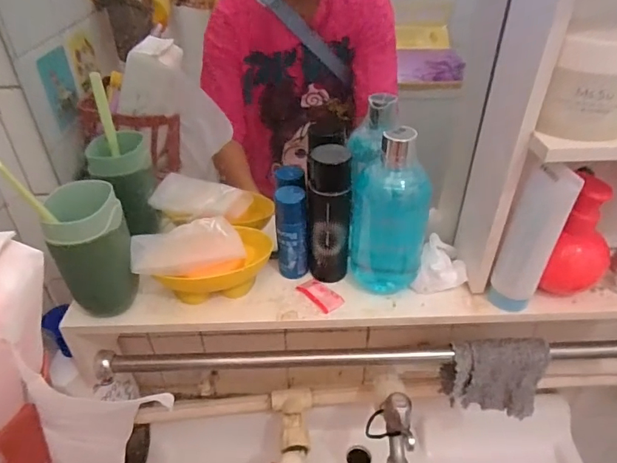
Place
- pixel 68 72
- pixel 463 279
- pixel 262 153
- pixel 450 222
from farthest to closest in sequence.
pixel 262 153
pixel 68 72
pixel 450 222
pixel 463 279

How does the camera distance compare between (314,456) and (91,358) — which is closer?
(91,358)

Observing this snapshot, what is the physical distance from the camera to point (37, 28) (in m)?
0.51

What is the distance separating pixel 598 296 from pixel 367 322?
22.9 centimetres

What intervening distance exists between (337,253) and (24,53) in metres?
0.41

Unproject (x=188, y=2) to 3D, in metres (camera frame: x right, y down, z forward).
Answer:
(-0.313, -0.598, 1.152)

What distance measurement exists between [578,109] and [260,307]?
31.1 cm

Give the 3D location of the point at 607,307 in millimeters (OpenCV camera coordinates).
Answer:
(291, 74, 446)

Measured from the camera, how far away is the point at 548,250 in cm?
38.6

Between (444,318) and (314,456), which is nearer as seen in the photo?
(444,318)

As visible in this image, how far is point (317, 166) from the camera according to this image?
395 millimetres

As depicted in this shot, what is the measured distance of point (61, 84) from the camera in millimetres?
556

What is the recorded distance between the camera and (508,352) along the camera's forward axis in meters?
0.48

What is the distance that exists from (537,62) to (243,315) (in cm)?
32.0

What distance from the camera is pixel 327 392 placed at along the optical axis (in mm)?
605

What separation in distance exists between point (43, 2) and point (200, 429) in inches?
23.71

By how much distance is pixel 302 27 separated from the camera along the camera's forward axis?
0.90m

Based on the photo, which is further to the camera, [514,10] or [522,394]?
[522,394]

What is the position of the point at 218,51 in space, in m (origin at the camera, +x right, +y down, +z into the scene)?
(-0.181, -0.362, 0.890)

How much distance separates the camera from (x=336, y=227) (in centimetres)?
42.6

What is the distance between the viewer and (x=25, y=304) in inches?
9.28

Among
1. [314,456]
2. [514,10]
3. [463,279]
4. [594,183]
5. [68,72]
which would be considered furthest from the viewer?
[314,456]

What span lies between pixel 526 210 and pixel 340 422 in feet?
1.43
